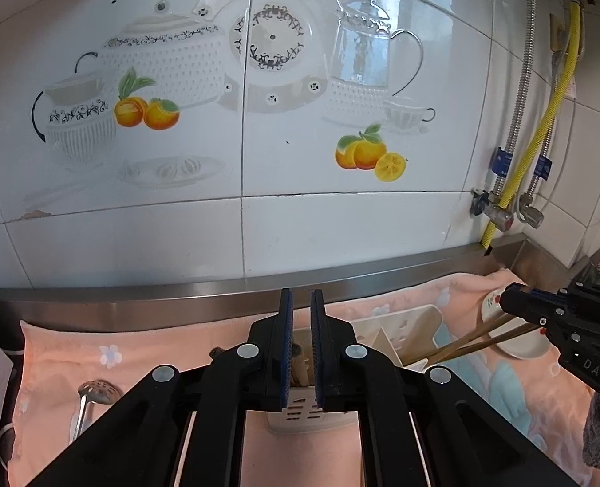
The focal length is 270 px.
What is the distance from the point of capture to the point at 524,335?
1.239 ft

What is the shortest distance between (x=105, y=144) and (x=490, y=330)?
412 mm

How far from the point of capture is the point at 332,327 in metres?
0.09

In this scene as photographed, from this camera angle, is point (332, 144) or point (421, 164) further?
point (421, 164)

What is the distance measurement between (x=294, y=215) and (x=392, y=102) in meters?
0.17

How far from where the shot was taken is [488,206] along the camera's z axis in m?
0.37

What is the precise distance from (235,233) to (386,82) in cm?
23.6

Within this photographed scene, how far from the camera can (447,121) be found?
293 mm

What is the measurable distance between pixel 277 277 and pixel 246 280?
40 millimetres

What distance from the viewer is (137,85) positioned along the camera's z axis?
18.2 centimetres

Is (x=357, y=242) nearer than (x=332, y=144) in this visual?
No

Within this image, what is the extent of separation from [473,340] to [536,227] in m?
0.33

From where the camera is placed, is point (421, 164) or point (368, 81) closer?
point (368, 81)

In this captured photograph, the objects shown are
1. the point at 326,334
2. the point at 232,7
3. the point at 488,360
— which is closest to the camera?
the point at 326,334

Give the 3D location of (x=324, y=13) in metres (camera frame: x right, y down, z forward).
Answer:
(0.023, -0.216, 0.189)

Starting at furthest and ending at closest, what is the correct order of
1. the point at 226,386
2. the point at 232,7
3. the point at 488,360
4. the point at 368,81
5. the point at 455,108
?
1. the point at 488,360
2. the point at 455,108
3. the point at 368,81
4. the point at 232,7
5. the point at 226,386

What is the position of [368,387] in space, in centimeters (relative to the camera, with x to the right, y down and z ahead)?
(1.8, 3.9, 6.4)

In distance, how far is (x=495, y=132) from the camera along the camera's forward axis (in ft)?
1.06

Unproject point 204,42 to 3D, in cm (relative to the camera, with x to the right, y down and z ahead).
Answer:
(-8.4, -17.3, 18.0)

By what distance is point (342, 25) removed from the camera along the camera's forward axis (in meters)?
0.20

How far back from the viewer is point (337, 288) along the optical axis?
0.36 meters

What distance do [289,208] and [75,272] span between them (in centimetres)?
28.9

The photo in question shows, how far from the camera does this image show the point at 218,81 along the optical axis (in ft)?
0.67
